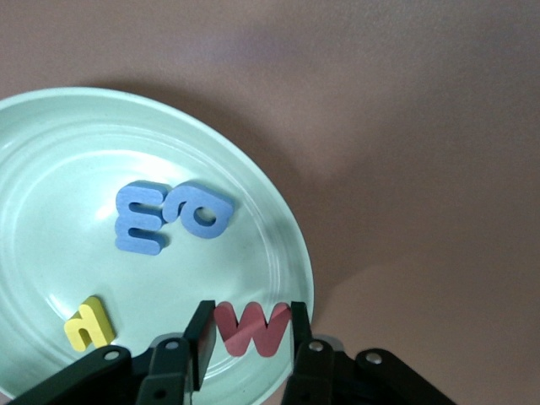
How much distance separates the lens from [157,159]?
0.534ft

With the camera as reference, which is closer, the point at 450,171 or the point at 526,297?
the point at 450,171

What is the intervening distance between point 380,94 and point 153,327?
18.2 centimetres

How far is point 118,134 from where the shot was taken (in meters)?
0.158

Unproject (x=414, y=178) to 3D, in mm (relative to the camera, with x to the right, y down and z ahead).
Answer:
(73, -14, 168)

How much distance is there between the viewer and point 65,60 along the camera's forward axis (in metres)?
0.155

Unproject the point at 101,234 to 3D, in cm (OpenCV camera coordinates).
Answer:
(-9.4, 1.6, 17.9)

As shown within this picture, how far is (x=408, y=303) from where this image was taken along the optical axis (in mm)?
192

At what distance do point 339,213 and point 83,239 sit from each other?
0.141 meters

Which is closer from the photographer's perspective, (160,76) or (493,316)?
(160,76)

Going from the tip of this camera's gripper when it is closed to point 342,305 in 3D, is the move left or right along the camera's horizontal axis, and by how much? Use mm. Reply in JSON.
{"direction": "right", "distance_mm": 52}

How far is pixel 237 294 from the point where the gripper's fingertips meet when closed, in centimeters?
2.6

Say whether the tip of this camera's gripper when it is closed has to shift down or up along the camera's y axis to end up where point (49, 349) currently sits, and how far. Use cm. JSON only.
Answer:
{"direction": "down", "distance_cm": 2.6}

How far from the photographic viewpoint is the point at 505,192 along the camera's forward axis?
0.557 ft

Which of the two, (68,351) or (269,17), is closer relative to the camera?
(269,17)

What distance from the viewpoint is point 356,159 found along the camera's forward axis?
0.544 feet

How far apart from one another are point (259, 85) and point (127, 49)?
0.210ft

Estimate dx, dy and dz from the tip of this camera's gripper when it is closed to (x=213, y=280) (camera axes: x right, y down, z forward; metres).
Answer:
(-0.023, -0.020, 0.020)

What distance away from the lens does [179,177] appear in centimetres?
16.6

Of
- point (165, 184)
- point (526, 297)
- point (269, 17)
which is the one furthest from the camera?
point (526, 297)

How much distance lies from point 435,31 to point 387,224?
0.095 meters

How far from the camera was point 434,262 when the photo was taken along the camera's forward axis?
18.3cm

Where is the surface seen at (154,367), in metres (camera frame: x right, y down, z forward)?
(-0.037, 0.051, 0.103)

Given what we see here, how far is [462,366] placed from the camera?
0.206 metres

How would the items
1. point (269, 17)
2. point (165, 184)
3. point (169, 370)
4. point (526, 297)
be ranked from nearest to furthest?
point (169, 370)
point (269, 17)
point (165, 184)
point (526, 297)

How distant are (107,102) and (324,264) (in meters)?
0.134

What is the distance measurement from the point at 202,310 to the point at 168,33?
0.128m
